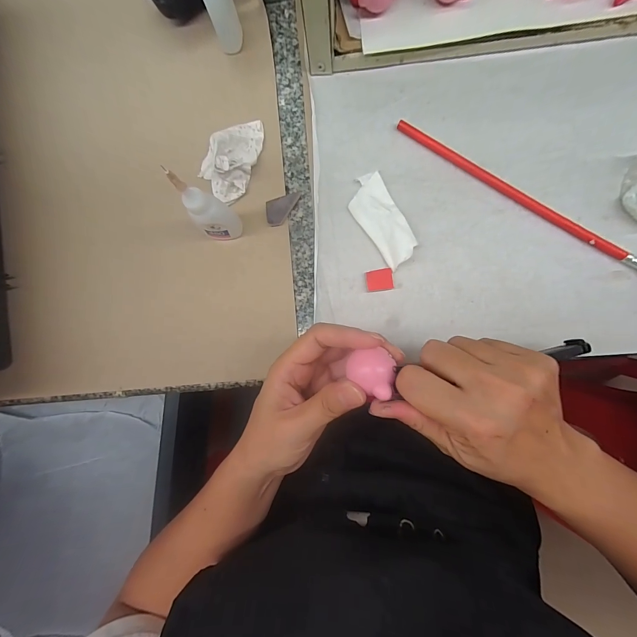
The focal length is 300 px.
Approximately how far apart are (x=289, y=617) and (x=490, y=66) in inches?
17.23

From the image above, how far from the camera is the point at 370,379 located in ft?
0.558

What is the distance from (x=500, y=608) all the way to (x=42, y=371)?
0.420m

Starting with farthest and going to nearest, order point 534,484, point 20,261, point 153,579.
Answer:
point 20,261, point 153,579, point 534,484

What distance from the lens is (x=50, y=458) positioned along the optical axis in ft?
1.731

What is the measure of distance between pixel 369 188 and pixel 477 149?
9.9 centimetres

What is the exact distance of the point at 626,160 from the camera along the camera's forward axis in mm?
247

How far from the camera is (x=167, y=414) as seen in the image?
39.6 centimetres

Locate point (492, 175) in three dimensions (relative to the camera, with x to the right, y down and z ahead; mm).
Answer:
(149, -122, 257)

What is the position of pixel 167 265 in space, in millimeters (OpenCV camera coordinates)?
(-202, -71, 403)

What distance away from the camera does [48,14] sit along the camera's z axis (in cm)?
34.0

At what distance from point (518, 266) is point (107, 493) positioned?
70.6cm

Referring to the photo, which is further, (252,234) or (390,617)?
(252,234)

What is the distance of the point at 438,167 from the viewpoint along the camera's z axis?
263 millimetres

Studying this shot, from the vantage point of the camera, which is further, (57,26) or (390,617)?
(57,26)

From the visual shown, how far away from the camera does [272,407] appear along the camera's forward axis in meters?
0.188

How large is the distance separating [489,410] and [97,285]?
1.244ft

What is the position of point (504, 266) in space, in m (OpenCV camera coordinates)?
(0.156, -0.044, 0.253)

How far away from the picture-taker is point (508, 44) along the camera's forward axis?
26.1 cm

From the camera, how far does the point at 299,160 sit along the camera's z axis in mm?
275

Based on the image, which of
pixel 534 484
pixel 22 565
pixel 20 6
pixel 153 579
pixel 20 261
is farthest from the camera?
pixel 22 565

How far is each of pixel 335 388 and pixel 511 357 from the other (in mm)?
97
